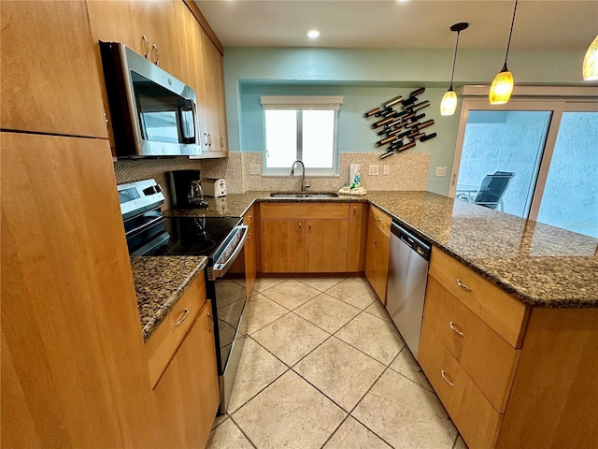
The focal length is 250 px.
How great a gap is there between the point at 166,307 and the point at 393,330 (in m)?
1.79

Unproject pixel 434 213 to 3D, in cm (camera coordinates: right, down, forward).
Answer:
(102, -8, 192)

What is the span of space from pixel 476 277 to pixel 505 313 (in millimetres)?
178

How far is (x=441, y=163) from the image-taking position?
3135mm

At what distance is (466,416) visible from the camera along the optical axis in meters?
1.12

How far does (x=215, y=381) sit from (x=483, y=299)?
4.14ft

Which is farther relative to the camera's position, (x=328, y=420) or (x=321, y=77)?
(x=321, y=77)

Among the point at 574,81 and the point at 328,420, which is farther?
the point at 574,81

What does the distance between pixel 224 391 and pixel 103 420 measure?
38.5 inches

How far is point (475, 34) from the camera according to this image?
2303mm

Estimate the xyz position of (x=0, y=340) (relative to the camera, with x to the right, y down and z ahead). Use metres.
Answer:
(-0.36, 0.14, 0.31)

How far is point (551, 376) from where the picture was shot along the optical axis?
0.90 meters

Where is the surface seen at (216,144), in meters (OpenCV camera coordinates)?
(-0.79, -0.76, 2.42)

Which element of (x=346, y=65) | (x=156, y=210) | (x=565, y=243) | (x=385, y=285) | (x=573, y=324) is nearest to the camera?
(x=573, y=324)

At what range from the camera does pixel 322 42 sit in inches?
97.3

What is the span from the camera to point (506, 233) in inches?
56.4

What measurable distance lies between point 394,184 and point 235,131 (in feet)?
6.49

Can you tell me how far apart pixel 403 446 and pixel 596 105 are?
4217 millimetres

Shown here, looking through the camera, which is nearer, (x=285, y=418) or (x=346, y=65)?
(x=285, y=418)

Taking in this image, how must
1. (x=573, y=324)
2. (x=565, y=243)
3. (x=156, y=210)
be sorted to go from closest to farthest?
(x=573, y=324) < (x=565, y=243) < (x=156, y=210)

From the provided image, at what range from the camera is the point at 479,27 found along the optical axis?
2.18m

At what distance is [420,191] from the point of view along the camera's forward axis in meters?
3.12

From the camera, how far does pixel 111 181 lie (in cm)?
50
